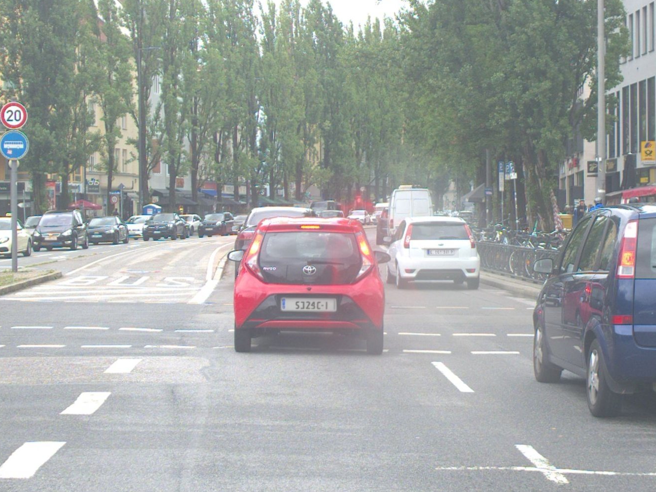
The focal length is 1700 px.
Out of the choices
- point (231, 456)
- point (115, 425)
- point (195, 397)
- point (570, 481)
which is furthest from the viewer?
point (195, 397)

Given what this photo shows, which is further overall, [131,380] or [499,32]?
[499,32]

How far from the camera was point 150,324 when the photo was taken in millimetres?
21633

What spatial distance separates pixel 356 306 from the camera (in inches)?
688

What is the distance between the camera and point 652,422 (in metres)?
11.9

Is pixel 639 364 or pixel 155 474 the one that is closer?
pixel 155 474

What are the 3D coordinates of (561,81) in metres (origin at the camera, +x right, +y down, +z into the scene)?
(8.42, -5.90, 61.31)

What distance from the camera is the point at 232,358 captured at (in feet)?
56.5

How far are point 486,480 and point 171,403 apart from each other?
13.9 feet

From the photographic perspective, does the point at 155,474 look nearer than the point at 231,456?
Yes

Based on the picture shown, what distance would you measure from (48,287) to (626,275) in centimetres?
1962

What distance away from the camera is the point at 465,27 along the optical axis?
66684 millimetres

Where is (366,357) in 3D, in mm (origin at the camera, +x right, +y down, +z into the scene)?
(400, 1150, 17628)

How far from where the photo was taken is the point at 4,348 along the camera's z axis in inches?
726

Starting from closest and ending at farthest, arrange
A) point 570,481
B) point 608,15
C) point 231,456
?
point 570,481 → point 231,456 → point 608,15

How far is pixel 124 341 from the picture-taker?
1904 centimetres

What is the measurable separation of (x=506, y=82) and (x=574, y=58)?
5.78 metres

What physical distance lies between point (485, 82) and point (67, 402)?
170ft

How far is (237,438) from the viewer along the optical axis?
1129cm

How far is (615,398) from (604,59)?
55.3 metres

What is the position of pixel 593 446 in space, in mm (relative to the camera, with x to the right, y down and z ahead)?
(1737, 1299, 11124)

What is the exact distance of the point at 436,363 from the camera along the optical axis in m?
16.9

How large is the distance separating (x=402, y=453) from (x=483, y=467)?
0.92 meters
